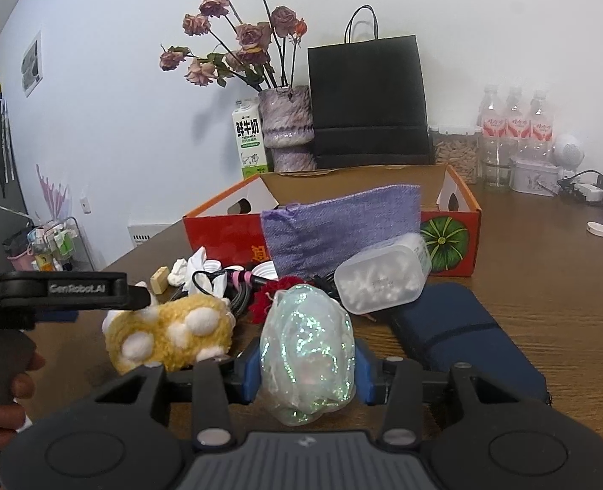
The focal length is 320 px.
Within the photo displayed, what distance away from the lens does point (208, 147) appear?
96.7 centimetres

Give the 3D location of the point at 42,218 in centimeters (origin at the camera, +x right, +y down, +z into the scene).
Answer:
(-189.7, -24.3, 172.9)

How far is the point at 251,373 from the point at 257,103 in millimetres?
786

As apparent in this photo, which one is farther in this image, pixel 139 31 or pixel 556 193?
pixel 139 31

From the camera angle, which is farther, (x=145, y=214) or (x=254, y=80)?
(x=145, y=214)

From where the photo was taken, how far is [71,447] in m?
0.040

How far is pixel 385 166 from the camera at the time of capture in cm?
48.3

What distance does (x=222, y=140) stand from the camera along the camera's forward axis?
36.82 inches

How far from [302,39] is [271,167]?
365 mm

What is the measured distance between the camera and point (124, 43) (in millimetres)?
904

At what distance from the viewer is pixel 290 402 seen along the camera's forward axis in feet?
0.356

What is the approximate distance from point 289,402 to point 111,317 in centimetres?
18.7

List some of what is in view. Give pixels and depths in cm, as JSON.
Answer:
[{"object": "dark blue case", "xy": [465, 337], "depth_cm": 17.8}, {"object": "milk carton", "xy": [248, 137], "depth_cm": 78.4}, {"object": "black paper bag", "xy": [367, 103], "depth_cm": 62.3}, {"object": "open red cardboard box", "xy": [456, 234], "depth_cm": 27.4}, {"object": "purple cloth", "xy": [342, 226], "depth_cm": 27.7}]

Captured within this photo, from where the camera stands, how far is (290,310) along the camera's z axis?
0.127 metres

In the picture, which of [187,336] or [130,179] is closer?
[187,336]

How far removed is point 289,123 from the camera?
0.703 metres

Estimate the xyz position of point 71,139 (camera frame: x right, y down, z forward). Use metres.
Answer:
(-1.201, -0.578, 1.262)

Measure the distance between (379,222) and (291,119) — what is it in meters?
0.514
